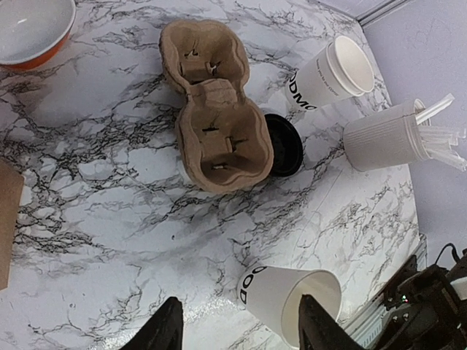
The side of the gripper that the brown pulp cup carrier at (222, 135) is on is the left.
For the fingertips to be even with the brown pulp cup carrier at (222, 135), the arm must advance 0.232 m.
